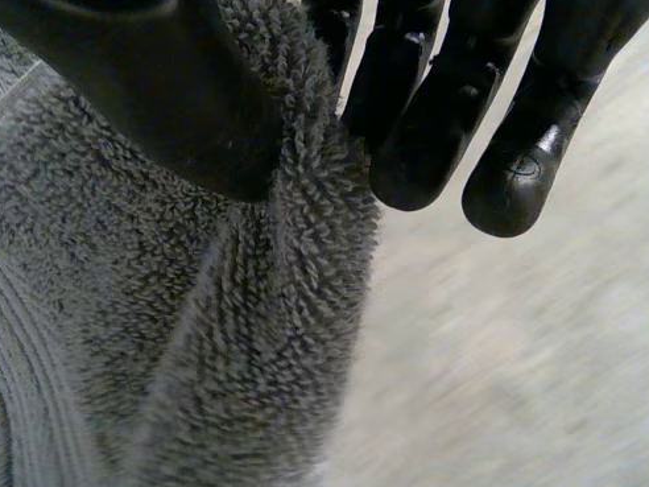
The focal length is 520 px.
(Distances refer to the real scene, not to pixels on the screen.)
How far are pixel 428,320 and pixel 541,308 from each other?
approximately 129 millimeters
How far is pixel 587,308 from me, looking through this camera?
approximately 573 millimeters
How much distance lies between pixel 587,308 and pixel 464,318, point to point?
approximately 139 millimeters
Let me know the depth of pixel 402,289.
approximately 593 millimeters
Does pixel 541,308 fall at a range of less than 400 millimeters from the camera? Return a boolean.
false
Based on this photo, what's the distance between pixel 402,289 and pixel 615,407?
approximately 253 millimeters
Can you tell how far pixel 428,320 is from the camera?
approximately 579 millimeters
